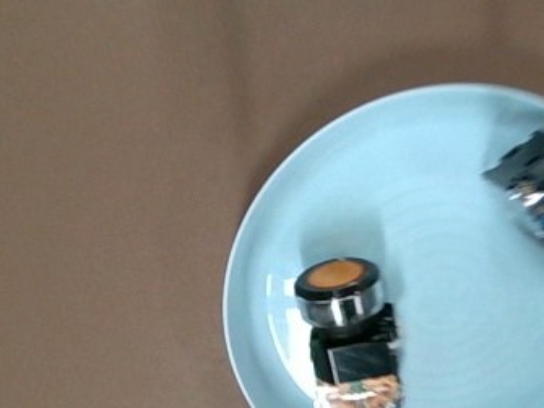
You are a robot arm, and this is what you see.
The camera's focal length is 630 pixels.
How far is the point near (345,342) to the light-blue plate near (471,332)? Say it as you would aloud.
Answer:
seven centimetres
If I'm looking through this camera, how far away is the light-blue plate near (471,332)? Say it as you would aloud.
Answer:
twenty-seven centimetres
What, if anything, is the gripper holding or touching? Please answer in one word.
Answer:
Nothing
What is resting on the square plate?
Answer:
The plate is round rather than square, and it holds a small cylindrical item with an orange-topped black rim, along with dark, shiny items.
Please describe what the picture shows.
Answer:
The picture shows part of a light blue dish on a brown surface, with a small cylindrical object and some dark, shiny items on it.
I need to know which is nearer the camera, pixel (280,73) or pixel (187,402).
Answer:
pixel (280,73)
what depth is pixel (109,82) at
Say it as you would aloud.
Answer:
twenty-six centimetres
